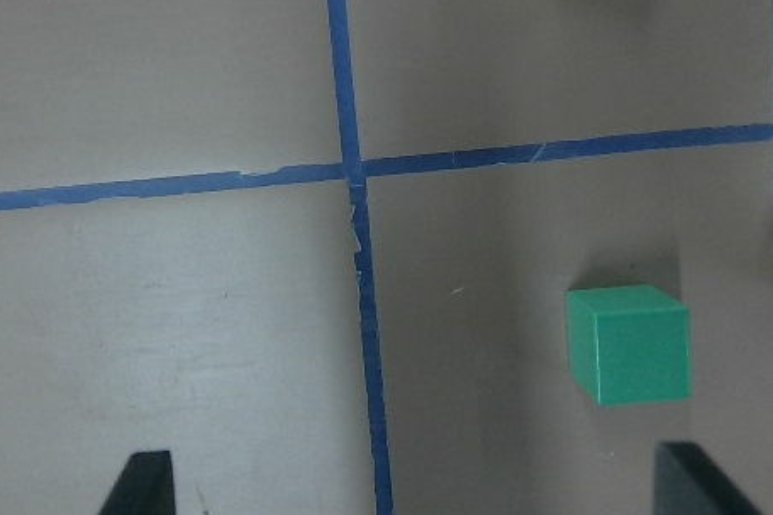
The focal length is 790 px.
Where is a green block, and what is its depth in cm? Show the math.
Pixel: (631, 356)
Edge pixels: (568, 349), (688, 340)
Size in pixels = sqrt((688 - 568)^2 + (349 - 340)^2) = 120 px
Physical size: about 6.4 cm
Distance = focal length * physical size / size in pixels = 790 * 6.4 / 120 = 42.1 cm
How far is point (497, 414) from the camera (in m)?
0.452
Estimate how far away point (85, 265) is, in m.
0.438
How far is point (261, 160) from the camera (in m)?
0.434
